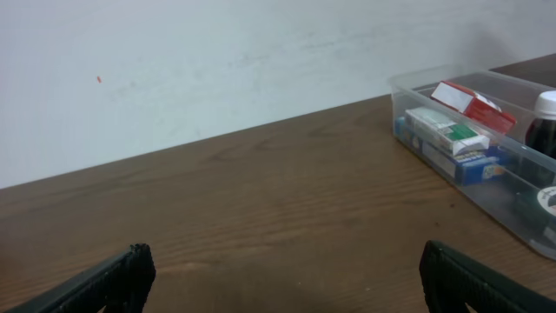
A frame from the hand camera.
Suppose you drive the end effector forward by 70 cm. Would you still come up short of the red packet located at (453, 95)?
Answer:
No
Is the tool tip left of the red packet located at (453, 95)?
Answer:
Yes
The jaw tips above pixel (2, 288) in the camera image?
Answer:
Yes
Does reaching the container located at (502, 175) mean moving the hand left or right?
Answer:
right
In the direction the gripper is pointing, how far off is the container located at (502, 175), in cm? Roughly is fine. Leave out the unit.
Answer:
18
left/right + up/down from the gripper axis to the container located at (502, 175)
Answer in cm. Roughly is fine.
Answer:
23 to the right, 7 down
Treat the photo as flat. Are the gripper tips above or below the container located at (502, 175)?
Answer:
Below
